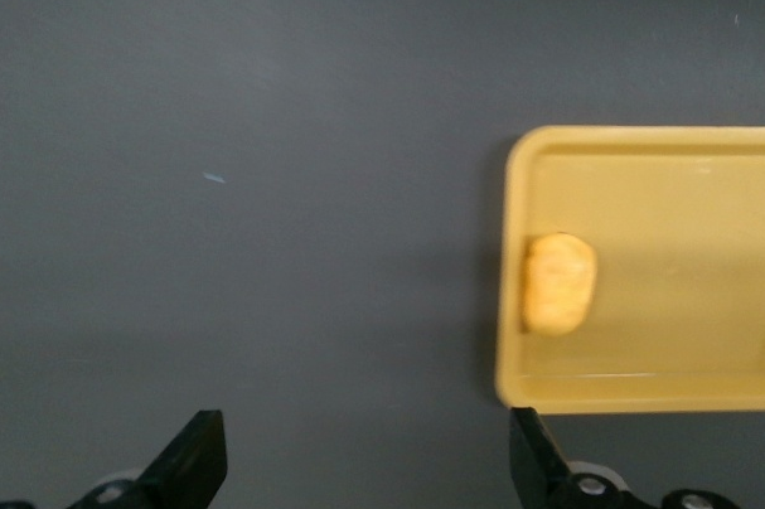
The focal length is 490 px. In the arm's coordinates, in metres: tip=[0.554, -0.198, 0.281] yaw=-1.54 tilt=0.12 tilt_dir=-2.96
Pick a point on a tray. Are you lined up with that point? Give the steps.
Tray: at (673, 189)
Going straight down, the gripper lands at: (382, 262)
Gap right in the image ≈ 0.260 m
Gap up in the image ≈ 0.061 m
Image right, in the arm's axes = (cos(yaw), sin(yaw)) = (cos(-1.54), sin(-1.54)) = (0.031, -1.000)
Image up, in the arm's axes = (-sin(yaw), cos(yaw)) = (1.000, 0.031)
Move = gap right × image right + gap up × image up = 0.260 × (0.031, -1.000) + 0.061 × (1.000, 0.031) = (0.069, -0.258) m
Target = tip + move = (0.554, -0.198) + (0.069, -0.258) = (0.623, -0.456) m
Distance to move = √(0.069² + (-0.258)²) = 0.267 m
Lined up (within 0.02 m)? 0.267 ≥ 0.02, so no
